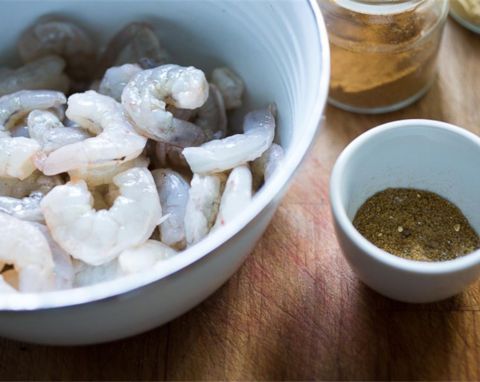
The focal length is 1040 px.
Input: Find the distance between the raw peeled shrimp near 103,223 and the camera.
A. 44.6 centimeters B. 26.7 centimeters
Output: A
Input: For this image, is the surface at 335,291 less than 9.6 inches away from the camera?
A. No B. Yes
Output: A
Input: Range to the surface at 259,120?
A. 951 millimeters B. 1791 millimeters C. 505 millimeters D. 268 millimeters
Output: C
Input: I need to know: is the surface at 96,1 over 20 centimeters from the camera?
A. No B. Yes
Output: B
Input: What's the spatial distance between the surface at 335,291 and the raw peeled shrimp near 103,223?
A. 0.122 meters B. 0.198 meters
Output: A
